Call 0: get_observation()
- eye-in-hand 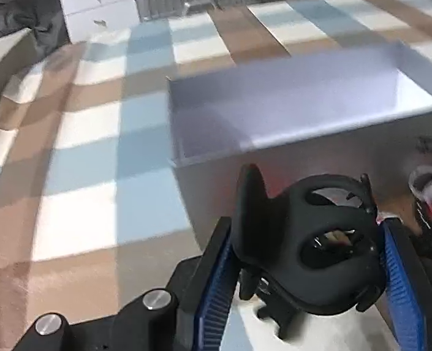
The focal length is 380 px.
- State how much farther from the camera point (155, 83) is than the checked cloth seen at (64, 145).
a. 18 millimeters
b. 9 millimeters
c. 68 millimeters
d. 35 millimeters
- c. 68 millimeters
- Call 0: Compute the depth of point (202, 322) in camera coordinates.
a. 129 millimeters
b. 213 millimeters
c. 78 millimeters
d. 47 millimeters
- c. 78 millimeters
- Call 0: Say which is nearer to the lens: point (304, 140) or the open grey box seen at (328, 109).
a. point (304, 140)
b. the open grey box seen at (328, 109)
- a. point (304, 140)
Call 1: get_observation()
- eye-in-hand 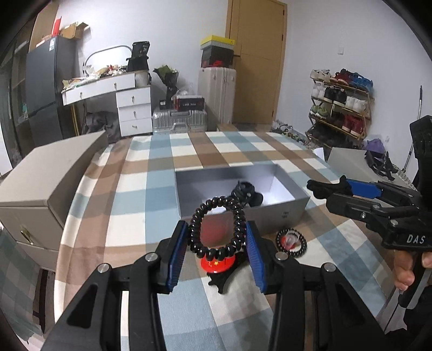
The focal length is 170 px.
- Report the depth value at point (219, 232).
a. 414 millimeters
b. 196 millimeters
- b. 196 millimeters
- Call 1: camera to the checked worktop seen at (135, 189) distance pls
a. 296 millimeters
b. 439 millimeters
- a. 296 millimeters
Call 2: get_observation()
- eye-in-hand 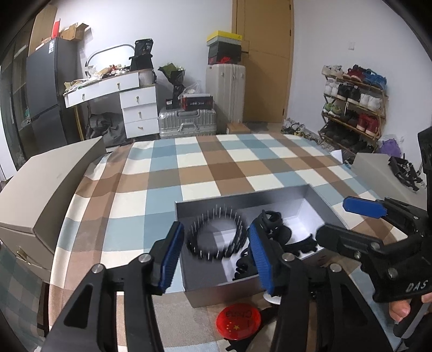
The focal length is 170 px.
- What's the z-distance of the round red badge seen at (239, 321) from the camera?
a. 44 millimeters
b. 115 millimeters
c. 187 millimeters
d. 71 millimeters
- b. 115 millimeters
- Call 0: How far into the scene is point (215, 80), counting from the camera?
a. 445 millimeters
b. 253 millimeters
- b. 253 millimeters
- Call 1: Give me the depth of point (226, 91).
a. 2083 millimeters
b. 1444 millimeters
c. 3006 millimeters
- b. 1444 millimeters
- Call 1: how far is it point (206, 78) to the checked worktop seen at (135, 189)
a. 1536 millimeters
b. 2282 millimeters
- a. 1536 millimeters
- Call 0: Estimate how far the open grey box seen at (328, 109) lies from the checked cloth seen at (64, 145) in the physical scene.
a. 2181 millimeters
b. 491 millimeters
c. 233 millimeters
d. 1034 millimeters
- c. 233 millimeters
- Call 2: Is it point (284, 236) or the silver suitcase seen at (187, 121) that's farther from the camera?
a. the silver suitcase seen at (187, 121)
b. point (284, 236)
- a. the silver suitcase seen at (187, 121)
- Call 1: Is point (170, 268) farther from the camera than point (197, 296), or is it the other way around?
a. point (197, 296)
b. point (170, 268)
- a. point (197, 296)
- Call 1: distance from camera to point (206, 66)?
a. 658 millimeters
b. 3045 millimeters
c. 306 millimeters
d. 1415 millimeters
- d. 1415 millimeters
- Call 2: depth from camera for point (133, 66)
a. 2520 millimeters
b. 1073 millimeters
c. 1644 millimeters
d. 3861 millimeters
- b. 1073 millimeters
